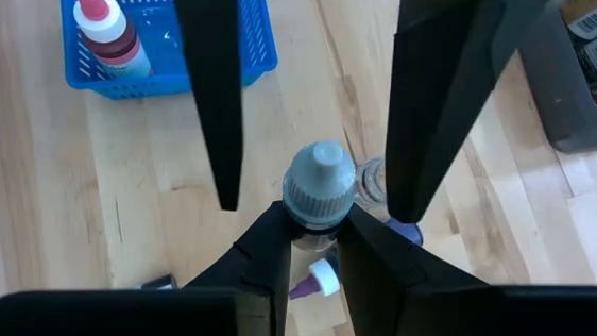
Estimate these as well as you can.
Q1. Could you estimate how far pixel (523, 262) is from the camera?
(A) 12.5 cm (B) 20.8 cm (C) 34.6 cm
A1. C

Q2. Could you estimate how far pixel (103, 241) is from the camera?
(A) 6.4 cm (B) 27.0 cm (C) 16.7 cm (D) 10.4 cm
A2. B

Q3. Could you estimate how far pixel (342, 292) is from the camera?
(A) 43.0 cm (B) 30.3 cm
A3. B

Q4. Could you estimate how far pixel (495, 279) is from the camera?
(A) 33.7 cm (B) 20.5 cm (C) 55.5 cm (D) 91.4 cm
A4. A

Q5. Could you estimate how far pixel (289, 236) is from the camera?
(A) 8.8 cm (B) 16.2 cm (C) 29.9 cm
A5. A

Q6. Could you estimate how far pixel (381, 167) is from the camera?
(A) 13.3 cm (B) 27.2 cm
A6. B

